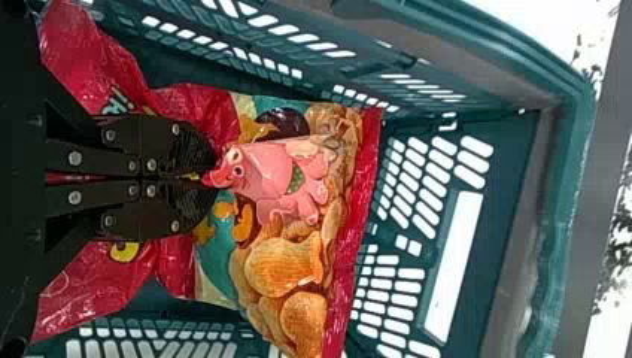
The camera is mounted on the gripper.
Camera-to-spot at (591, 302) range? A rough figure will do.
=> Roughly 1.7 metres
How far off is the spot at (604, 66) from whoever took this picture? A rough figure will do.
=> Roughly 1.6 metres
Estimate the distance between the camera and the spot at (580, 48). A rough figure will do.
=> Roughly 1.5 metres
Estimate the distance between the camera and the spot at (592, 173). A rough figure will do.
=> Roughly 1.6 metres
The spot at (604, 308) is how far from the camera? A rough figure will do.
=> Roughly 1.8 metres
Depth to the spot at (608, 41), please. A rough figure will do.
=> Roughly 1.5 metres
Guess how far the spot at (595, 161) is from the lens. A rough figure will do.
=> Roughly 1.6 metres
How far are the spot at (604, 66) and the spot at (604, 308) from each other? A rough figure will do.
=> Roughly 1.3 metres
